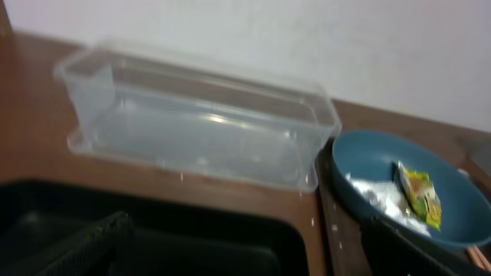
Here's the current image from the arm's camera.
What is the depth gap between the gripper fingertips and the light blue bowl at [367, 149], along the approach direction only? Answer: I'd say 29.1 cm.
Would lining up on the light blue bowl mean heading right? Answer: Yes
